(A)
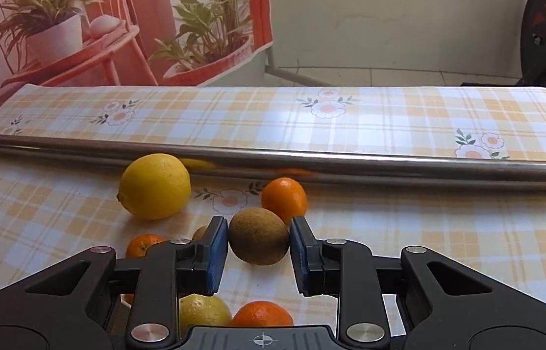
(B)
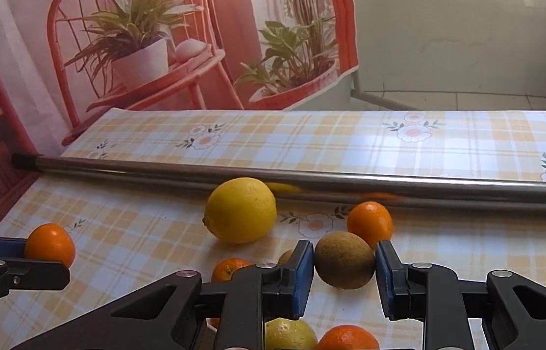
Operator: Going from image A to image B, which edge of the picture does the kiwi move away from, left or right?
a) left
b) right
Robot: a) left
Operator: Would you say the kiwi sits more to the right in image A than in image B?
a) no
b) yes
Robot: a) no
